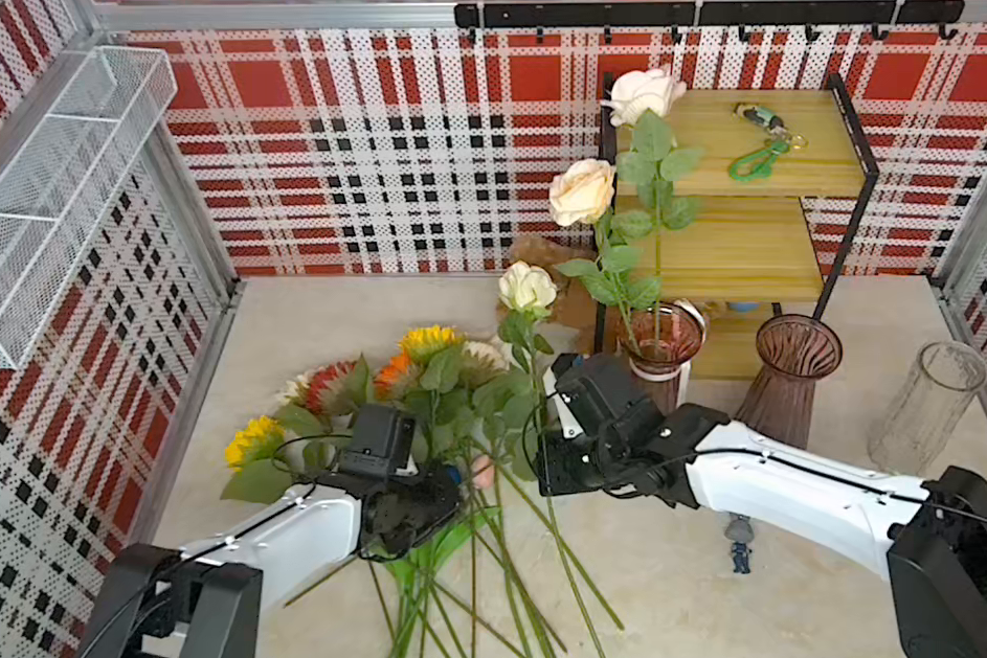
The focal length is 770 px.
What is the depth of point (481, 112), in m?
1.056
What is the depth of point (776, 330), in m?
0.910
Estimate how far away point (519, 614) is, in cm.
89.3
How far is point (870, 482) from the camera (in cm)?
54.0
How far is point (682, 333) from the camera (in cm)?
91.8
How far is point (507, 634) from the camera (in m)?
0.878
